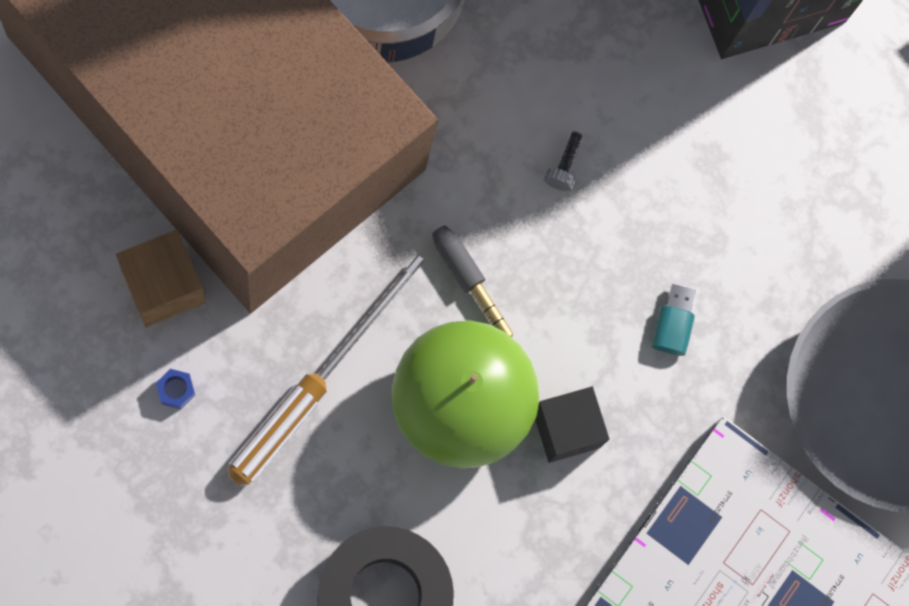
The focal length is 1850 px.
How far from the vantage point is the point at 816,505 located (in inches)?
33.79

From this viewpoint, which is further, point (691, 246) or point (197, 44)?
point (691, 246)

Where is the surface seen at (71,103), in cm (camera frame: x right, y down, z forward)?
(-18.1, -9.4, 87.1)

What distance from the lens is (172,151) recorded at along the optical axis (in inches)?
31.74

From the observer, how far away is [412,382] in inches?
32.17

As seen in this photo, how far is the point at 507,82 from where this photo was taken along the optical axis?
909mm

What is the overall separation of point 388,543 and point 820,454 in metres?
0.206

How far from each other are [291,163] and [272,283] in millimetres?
66

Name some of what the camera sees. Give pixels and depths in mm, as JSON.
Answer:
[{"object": "nut", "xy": [170, 377], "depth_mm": 853}, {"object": "plug", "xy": [675, 321], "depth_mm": 878}]

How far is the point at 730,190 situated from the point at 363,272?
18.6cm

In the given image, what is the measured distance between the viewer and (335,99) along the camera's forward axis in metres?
0.819

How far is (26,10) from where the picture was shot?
815 mm

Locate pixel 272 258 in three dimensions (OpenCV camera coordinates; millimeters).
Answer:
(-79, -20, 805)

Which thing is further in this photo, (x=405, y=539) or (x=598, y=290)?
(x=598, y=290)

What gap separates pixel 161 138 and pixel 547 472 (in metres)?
0.236

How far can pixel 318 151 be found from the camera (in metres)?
0.812

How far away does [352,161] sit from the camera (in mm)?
813
